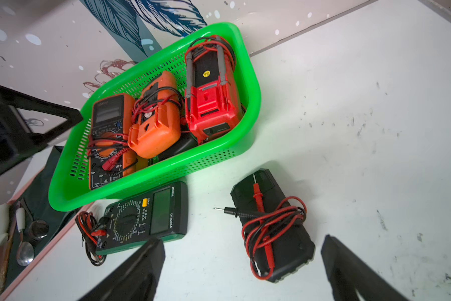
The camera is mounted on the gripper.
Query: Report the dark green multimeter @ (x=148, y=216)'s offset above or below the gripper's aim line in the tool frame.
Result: Down: 12.7 cm
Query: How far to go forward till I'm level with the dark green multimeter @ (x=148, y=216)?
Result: 13.7 cm
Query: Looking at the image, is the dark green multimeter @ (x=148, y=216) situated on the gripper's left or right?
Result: Left
